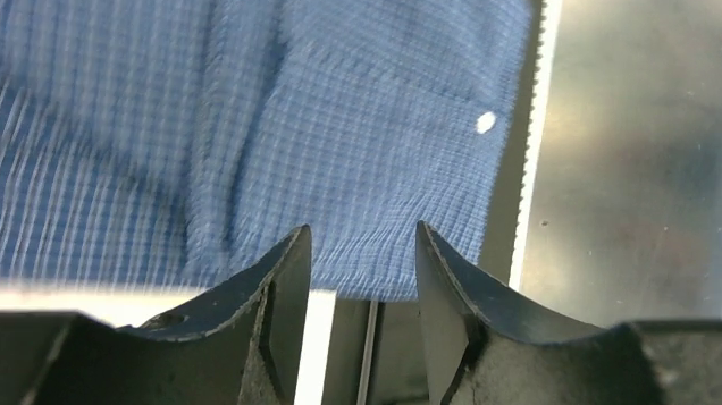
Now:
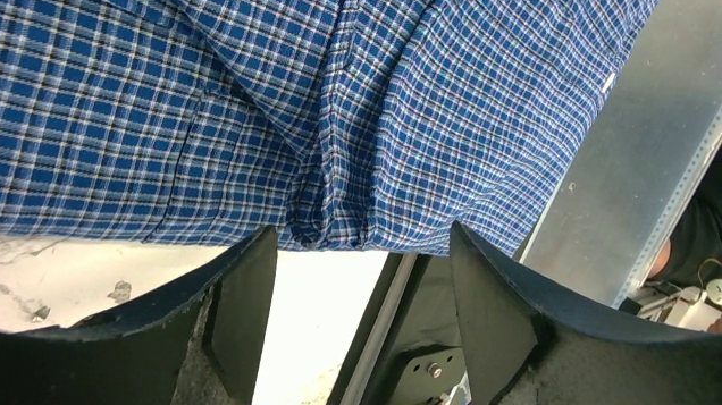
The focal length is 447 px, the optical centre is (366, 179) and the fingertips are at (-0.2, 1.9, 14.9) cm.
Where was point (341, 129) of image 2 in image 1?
[216, 193]
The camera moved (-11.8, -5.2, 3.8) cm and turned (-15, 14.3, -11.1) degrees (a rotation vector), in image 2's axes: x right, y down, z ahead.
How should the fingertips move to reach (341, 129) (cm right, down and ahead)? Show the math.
In image 1: (216, 193)
Lens distortion: small
Corrected for the turn = (216, 193) rotated by (15, -14.3, 11.1) degrees = (81, 21)
Parallax in x = 81 - 341 = -260 px
Pixels from centre = 81 - 366 = -285 px
Depth = (focal length * move right - pixels from centre * move ahead) / parallax = (447 * (-11.8) - (-285) * 3.8) / (-260) = (-5274.6 - (-1083)) / (-260) = -4191.6 / (-260) = 16.1 cm
Right of the camera = (x - centre x) * depth / focal length = (341 - 366) * 16.1 / 447 = -0.9 cm
Down from the camera = (y - centre y) * depth / focal length = (129 - 179) * 16.1 / 447 = -1.8 cm
Offset = (right, down, depth) - fingertips = (-0.9, -1.8, 16.1) - (-0.2, 1.9, 14.9) = (-0.7, -3.7, 1.2) cm
Between the fingers? no
